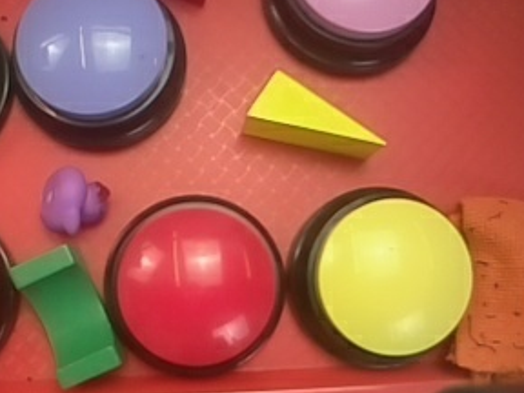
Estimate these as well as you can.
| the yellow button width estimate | 7cm |
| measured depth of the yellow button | 26cm |
